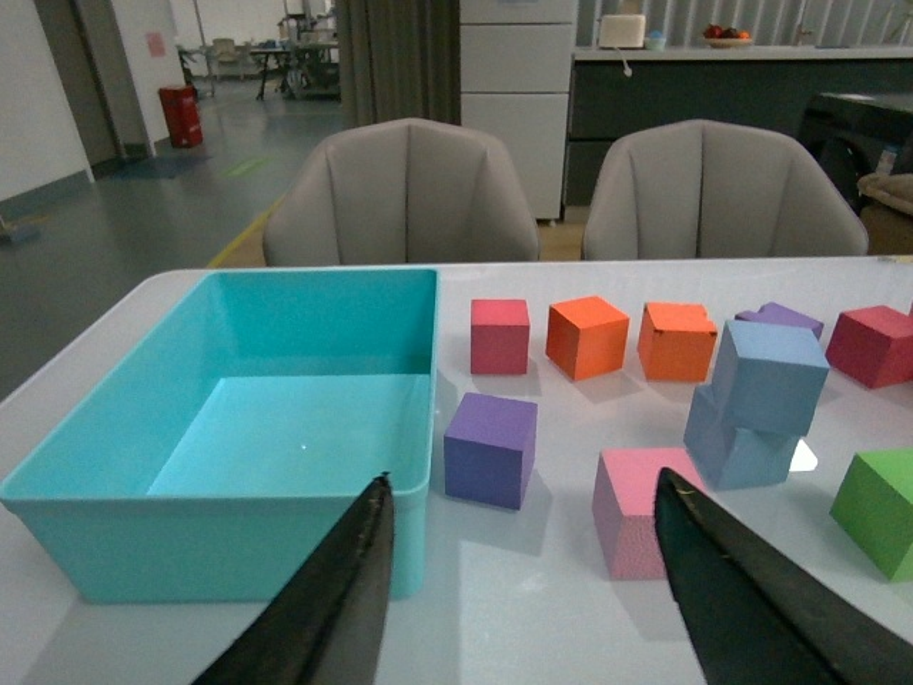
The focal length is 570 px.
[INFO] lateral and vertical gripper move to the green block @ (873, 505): Right 11 inches, down 8 inches
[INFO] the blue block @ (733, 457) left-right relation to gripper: Right
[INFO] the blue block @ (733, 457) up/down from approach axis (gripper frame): Down 8 inches
